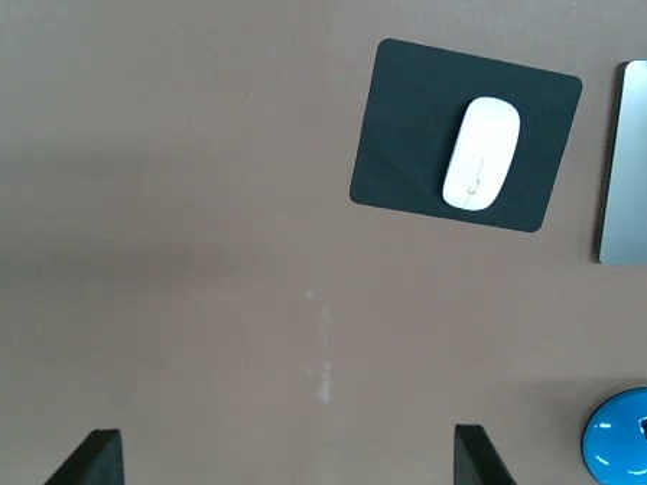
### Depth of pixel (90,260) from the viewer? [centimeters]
57.6 cm.

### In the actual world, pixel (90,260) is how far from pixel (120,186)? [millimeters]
86 mm.

